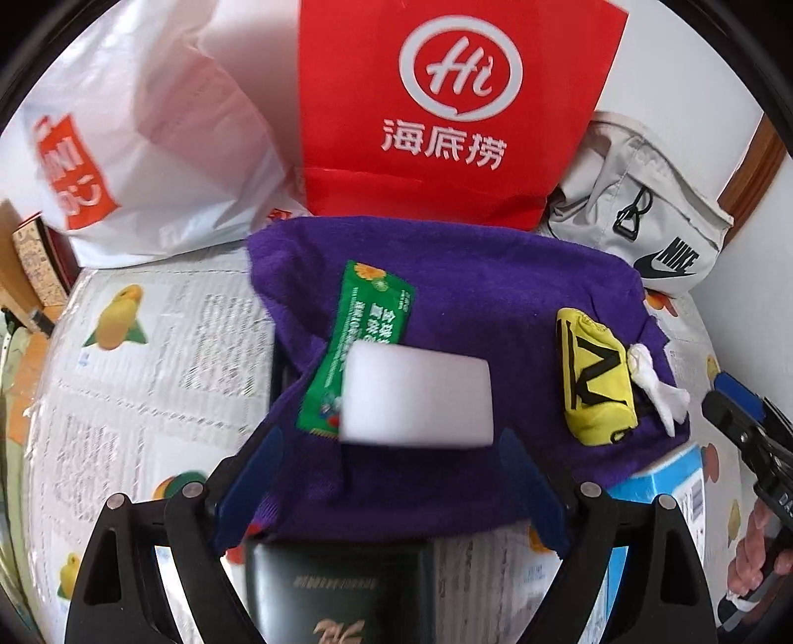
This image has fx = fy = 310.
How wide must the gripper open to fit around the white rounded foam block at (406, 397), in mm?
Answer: 50 mm
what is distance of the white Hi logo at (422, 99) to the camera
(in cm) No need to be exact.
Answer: 16 cm
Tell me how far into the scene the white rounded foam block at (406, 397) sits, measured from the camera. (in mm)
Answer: 147 mm
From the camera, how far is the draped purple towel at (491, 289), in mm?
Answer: 241 mm
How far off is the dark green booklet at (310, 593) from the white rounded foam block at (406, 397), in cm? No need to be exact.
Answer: 10 cm
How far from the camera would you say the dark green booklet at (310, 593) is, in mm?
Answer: 83 mm
